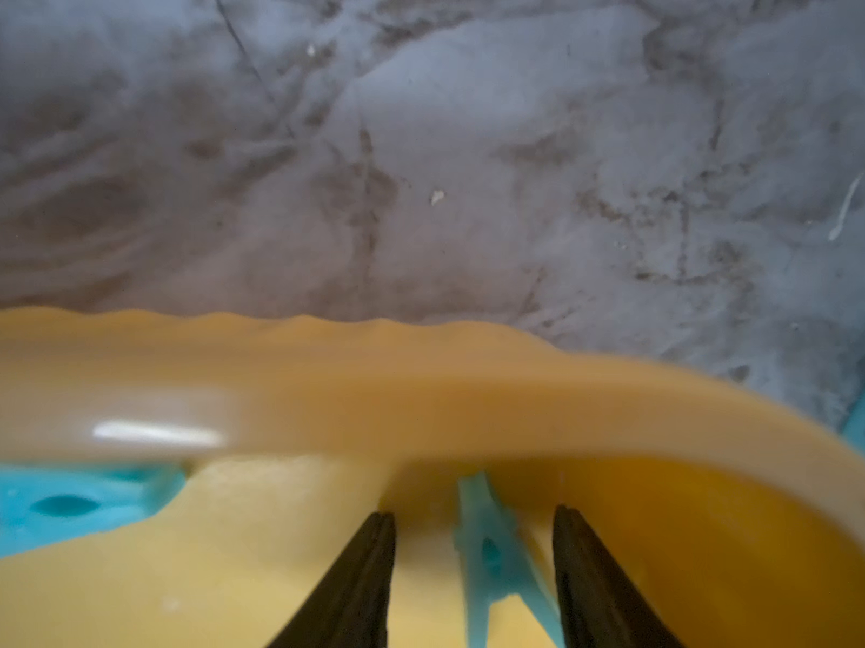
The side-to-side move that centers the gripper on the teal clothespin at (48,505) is 3.4 in left.
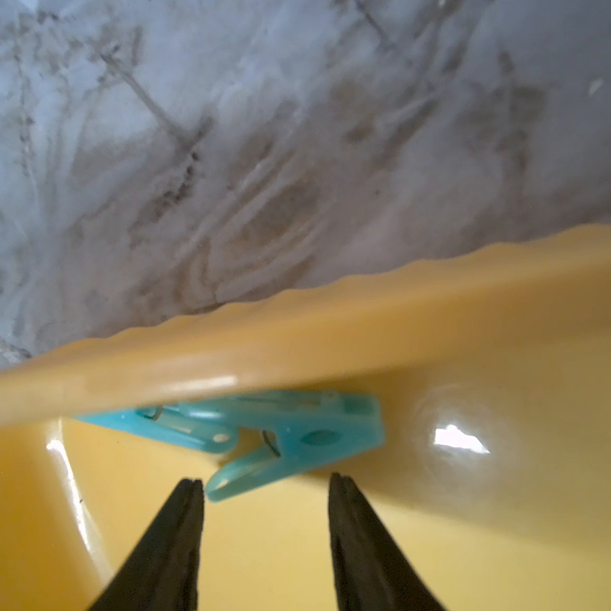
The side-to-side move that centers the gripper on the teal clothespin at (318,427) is 0.5 in right.
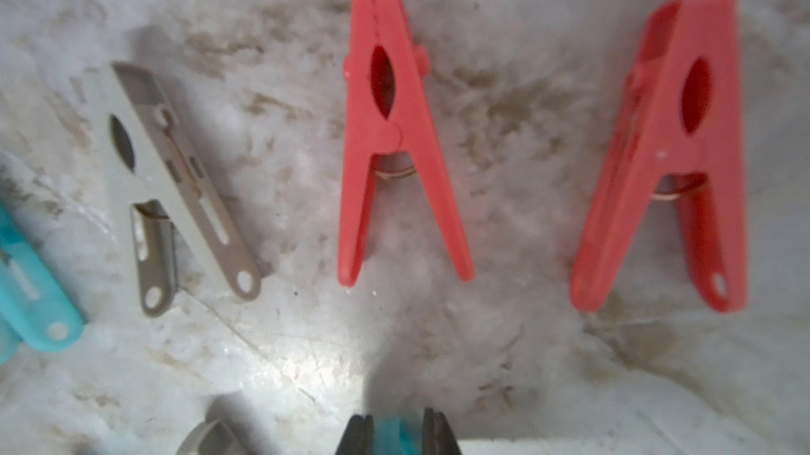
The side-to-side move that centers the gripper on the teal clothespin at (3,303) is 4.1 in left.
